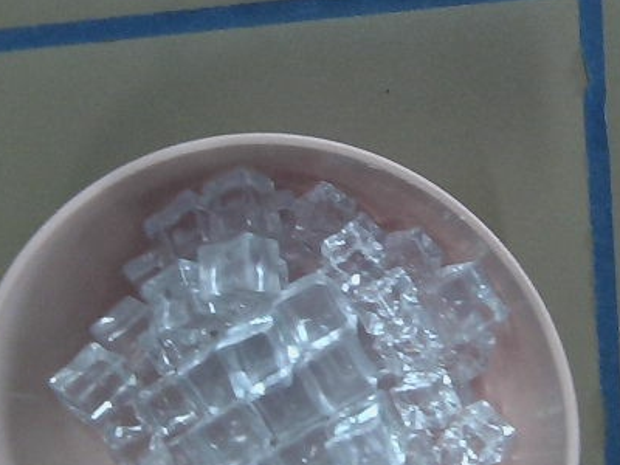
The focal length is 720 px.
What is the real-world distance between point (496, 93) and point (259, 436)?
6.96 inches

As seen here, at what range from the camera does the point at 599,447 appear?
12.60 inches

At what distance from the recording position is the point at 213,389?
0.906 ft

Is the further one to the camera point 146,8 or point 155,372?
point 146,8

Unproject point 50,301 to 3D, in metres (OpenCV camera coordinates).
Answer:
(-0.093, 0.025, 0.263)

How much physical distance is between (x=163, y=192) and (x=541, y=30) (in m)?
0.176

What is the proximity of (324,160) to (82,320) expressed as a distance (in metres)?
0.122

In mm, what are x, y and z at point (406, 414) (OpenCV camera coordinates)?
(38, 71, 274)

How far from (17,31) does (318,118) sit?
140 mm

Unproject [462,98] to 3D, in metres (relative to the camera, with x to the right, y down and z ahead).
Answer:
(0.067, -0.059, 0.315)

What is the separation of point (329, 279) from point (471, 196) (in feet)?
0.296

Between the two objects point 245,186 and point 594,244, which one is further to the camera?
point 594,244

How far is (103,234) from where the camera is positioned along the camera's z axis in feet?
0.864

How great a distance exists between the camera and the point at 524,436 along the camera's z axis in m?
0.261

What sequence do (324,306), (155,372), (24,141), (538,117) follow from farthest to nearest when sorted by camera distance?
(24,141) > (538,117) > (155,372) > (324,306)

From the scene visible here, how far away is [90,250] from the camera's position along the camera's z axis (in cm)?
26.5

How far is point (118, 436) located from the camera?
0.294 metres

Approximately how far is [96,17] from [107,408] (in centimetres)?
17.1

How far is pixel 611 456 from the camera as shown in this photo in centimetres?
32.0

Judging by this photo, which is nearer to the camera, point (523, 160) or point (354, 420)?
point (354, 420)

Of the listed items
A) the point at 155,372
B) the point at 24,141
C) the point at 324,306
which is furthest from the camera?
the point at 24,141

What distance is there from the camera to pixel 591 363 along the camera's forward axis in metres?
0.318

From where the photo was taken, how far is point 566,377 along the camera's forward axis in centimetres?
22.3
